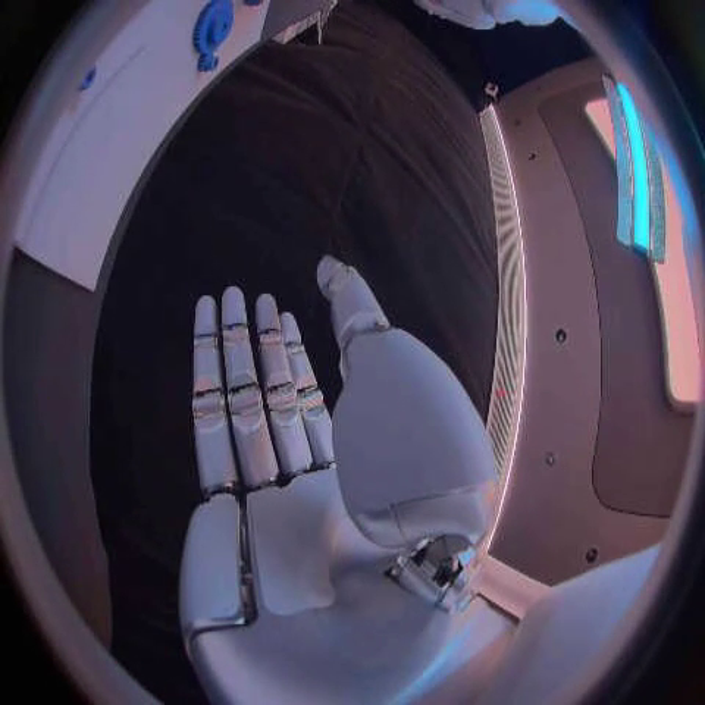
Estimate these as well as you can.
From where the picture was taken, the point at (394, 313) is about 0.71 metres away.
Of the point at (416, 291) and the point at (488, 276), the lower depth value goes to the point at (416, 291).
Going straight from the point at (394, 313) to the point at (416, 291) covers 0.15 metres.
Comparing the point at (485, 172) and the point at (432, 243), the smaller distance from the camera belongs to the point at (432, 243).
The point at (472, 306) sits 0.97 metres from the camera.
